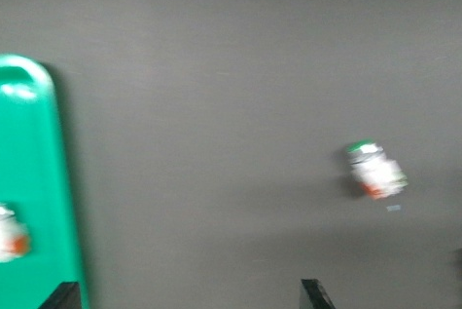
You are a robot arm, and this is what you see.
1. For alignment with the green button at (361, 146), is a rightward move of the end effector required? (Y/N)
Y
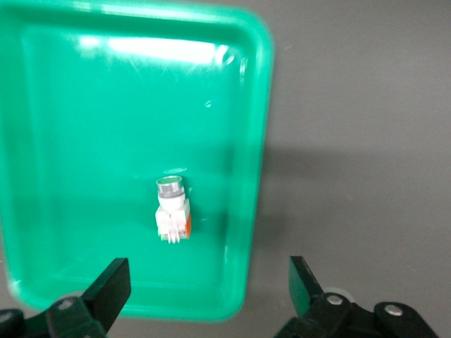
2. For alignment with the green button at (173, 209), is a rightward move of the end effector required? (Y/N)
N
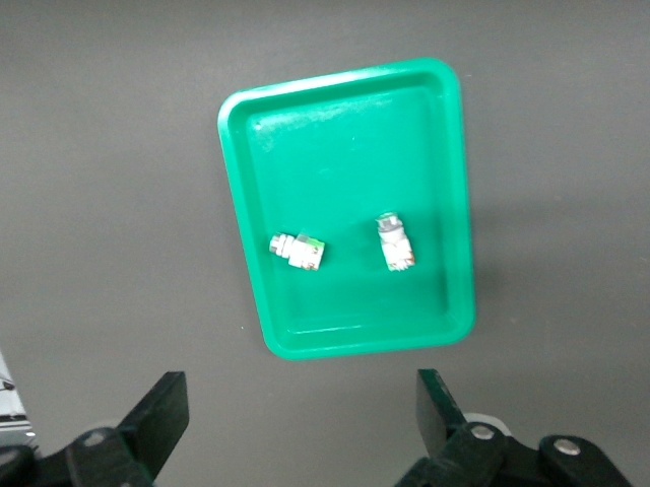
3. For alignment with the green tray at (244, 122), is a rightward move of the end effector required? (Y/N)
N
